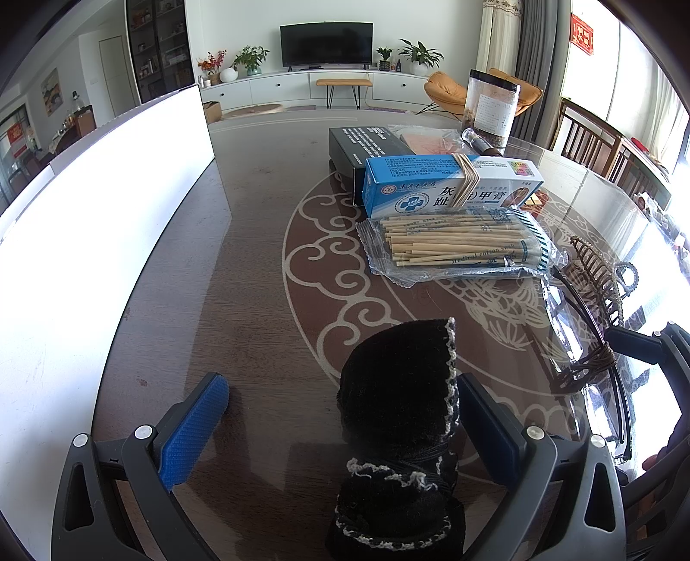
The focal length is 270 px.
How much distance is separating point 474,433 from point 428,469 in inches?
1.26

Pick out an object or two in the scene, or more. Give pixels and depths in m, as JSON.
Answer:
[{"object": "bench", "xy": [259, 268], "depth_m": 0.154}, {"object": "black bow", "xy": [401, 389], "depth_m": 0.075}]

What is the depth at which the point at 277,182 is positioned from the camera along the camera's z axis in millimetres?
215

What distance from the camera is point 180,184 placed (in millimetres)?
199

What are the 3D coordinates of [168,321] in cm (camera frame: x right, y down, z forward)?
(-9.9, 1.3, 13.2)

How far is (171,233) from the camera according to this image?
7.05 inches

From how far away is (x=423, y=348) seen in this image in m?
0.079

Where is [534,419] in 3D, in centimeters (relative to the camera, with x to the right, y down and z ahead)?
(9.9, 6.1, 9.7)

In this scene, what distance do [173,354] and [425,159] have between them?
18.3 cm

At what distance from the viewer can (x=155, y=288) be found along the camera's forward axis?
0.146 meters

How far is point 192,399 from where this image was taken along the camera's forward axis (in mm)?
80

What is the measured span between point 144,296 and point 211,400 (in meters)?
0.104

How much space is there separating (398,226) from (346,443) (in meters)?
0.127

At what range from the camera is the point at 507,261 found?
0.467 feet

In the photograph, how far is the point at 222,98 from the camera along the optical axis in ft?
6.385

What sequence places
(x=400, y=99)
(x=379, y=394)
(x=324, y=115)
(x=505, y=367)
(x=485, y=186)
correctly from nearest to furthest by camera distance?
(x=379, y=394), (x=505, y=367), (x=485, y=186), (x=324, y=115), (x=400, y=99)

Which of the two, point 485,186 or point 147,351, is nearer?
point 147,351

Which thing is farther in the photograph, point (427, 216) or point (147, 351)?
point (427, 216)
